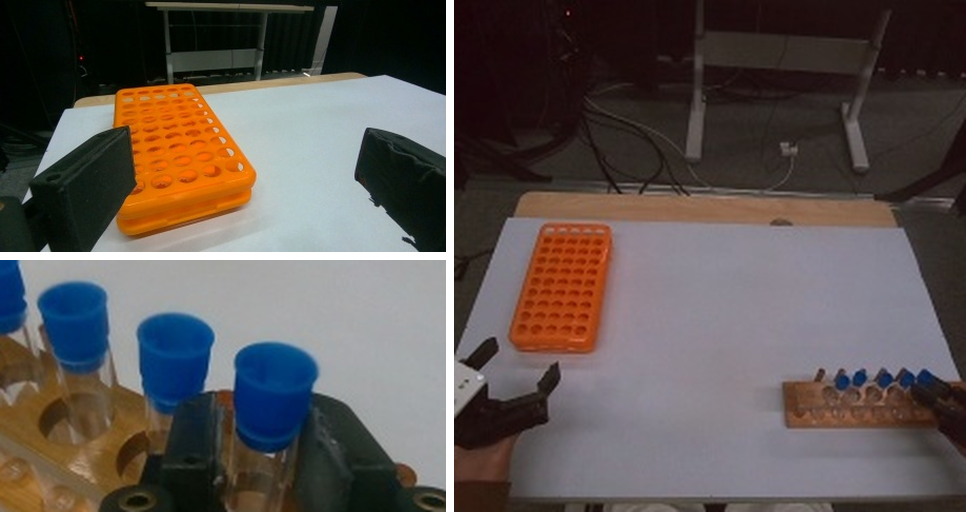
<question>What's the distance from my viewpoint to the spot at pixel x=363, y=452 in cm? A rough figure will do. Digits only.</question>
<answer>8</answer>
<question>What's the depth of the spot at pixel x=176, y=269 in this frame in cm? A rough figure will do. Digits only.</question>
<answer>37</answer>
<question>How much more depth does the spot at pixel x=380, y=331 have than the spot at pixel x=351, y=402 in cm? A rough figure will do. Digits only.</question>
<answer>5</answer>
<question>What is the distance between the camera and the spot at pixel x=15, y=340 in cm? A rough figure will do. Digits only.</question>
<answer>13</answer>
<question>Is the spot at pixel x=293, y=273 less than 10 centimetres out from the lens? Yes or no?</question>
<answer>no</answer>
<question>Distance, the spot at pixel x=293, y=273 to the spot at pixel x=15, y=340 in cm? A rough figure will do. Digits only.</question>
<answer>27</answer>
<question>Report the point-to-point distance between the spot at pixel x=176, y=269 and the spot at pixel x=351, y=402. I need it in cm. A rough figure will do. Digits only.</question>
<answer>19</answer>
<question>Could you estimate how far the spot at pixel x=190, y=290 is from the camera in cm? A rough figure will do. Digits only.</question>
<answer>35</answer>
